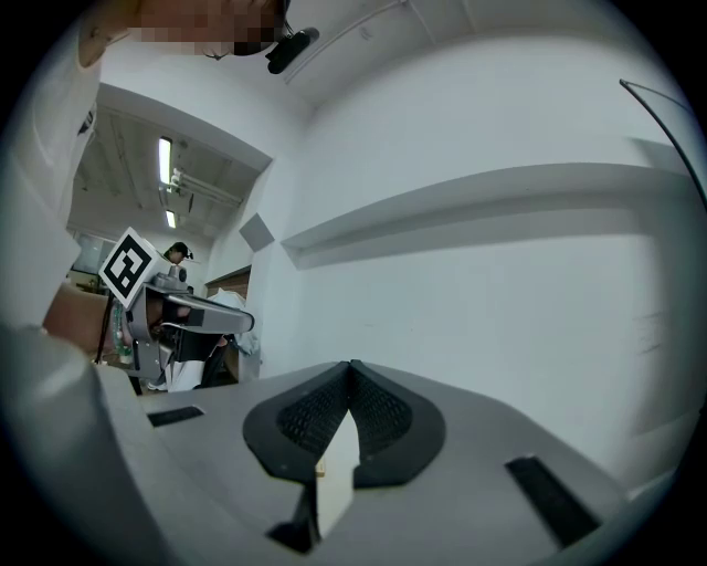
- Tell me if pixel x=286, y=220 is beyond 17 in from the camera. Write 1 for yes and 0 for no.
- 1
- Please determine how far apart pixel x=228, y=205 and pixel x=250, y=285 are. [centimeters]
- 242.1 cm
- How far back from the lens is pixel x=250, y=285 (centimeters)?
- 107.9 cm
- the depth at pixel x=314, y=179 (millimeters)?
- 892 mm
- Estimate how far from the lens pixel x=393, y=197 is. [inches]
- 21.1 in
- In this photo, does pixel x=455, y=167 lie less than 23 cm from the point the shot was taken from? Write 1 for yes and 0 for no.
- 0
